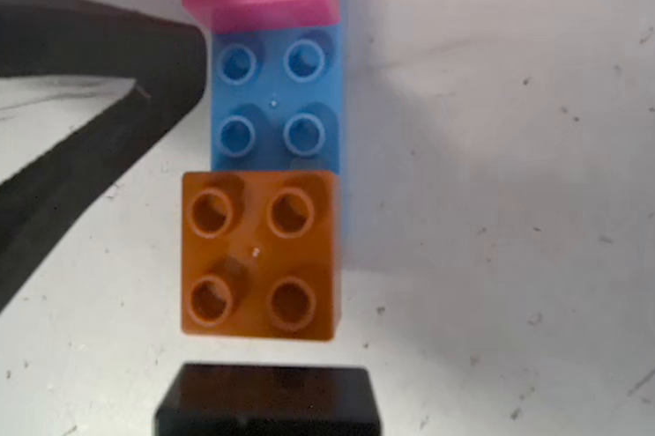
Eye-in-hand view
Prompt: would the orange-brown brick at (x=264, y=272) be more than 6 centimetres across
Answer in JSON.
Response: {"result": false}

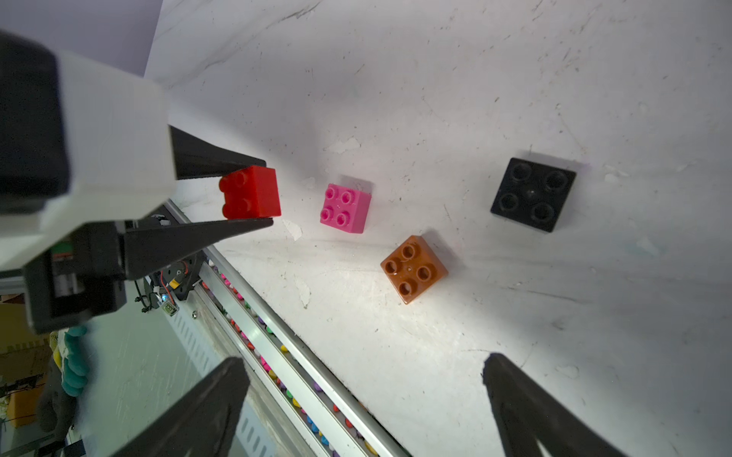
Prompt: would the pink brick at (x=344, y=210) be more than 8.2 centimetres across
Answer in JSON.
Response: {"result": false}

